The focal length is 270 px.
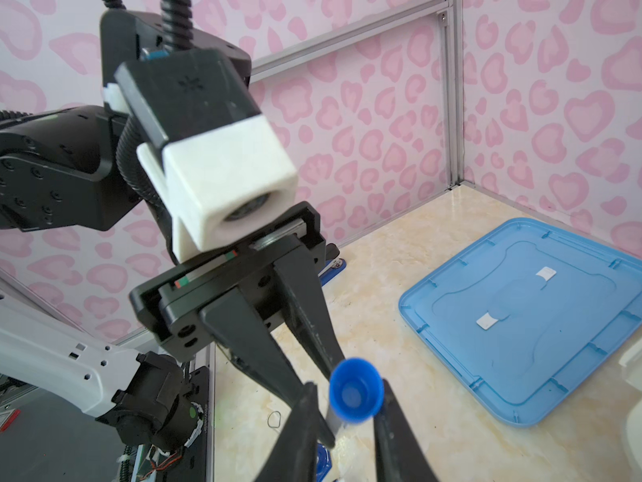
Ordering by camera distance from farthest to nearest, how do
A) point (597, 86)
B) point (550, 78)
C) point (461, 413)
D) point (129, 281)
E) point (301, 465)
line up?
point (129, 281) → point (550, 78) → point (597, 86) → point (461, 413) → point (301, 465)

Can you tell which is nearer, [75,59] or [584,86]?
[584,86]

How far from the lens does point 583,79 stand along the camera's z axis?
397 mm

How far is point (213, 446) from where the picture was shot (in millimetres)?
419

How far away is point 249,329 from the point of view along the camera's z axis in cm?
12.3

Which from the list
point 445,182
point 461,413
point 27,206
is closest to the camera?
point 27,206

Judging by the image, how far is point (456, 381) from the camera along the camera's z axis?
1.183ft

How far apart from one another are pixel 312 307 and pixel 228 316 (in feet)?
0.126

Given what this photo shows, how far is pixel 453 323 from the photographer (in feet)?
1.369

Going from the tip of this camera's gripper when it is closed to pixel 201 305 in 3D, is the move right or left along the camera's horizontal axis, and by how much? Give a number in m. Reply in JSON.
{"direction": "left", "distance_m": 0.059}

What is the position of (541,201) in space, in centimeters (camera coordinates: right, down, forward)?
(48.1, -7.9, 54.6)

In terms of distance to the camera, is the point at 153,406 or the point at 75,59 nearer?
the point at 153,406

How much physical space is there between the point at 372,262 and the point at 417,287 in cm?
13.0

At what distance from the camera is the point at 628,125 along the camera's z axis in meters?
0.365

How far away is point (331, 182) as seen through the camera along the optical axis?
685 mm

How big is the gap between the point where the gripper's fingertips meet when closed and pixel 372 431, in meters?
0.328

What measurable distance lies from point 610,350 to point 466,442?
217 mm

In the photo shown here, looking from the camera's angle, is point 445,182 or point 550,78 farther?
point 445,182

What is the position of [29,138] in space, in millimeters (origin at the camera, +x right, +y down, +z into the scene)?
(-156, -52, 160)

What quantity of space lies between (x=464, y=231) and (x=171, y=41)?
1.967 feet

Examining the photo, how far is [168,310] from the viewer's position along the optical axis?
12.3 cm

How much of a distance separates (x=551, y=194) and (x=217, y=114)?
675 mm

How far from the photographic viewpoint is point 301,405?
8.0 centimetres

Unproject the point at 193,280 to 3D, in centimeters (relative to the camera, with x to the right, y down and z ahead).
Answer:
(-5.9, 1.8, 13.2)

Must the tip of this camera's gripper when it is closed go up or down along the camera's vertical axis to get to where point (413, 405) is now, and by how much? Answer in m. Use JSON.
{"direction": "down", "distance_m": 0.160}

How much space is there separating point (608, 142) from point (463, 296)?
12.82 inches

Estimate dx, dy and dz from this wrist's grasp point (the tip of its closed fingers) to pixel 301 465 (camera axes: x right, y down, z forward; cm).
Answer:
(-1.1, -0.2, -3.1)
